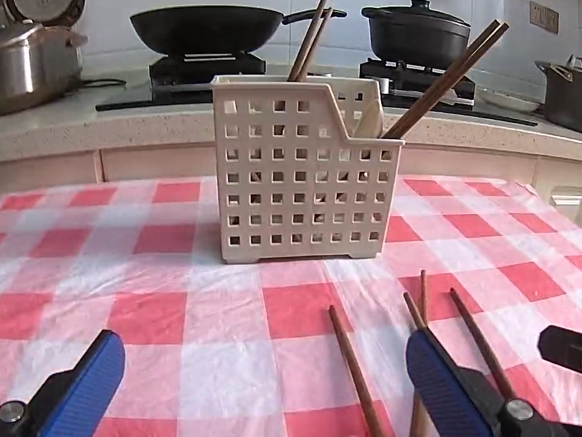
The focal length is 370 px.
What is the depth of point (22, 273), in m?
0.290
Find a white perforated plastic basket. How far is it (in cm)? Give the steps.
Pixel: (298, 173)
Opposite edges: (217, 172), (398, 165)
Size in pixels = sqrt((398 - 217)**2 + (172 - 165)**2) = 181 px
True size ~ 14.2 cm
Depth = focal length * true size / size in pixels = 370 * 14.2 / 181 = 29.0 cm
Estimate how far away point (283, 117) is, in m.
0.257
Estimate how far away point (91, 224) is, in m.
0.375
